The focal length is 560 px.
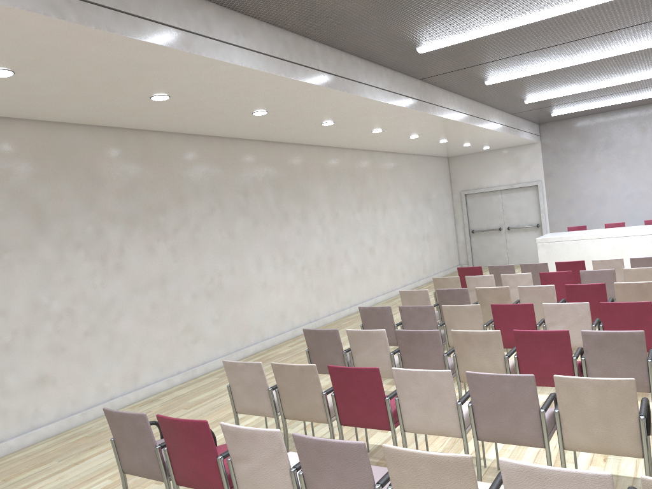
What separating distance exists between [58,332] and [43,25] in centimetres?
382

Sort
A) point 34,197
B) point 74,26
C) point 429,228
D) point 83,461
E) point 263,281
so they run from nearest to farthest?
point 74,26 → point 83,461 → point 34,197 → point 263,281 → point 429,228

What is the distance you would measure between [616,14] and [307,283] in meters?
6.47

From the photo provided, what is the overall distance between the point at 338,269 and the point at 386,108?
4305 millimetres

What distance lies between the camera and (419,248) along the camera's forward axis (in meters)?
15.2

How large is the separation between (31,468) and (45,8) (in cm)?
415

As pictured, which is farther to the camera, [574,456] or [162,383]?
[162,383]

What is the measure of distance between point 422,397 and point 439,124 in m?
7.25

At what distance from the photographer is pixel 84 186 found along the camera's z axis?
6.83m

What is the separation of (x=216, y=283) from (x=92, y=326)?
217 cm

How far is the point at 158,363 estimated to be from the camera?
756 centimetres

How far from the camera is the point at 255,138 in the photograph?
9.42 meters

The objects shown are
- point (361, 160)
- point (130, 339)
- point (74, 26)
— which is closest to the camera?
point (74, 26)

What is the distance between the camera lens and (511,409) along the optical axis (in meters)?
3.67

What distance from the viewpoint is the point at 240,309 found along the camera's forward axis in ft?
29.6

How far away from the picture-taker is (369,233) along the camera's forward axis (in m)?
12.9

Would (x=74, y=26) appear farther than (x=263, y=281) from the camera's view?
No

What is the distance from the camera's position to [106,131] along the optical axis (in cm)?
715

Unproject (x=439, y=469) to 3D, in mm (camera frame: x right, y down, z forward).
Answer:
(519, 1030, 2591)

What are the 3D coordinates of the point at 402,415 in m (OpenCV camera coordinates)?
(0.56, 1.25, 4.15)

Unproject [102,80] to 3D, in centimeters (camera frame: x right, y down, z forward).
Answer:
(-203, -149, 513)

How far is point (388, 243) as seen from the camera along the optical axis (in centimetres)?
1361

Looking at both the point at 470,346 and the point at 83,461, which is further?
the point at 83,461
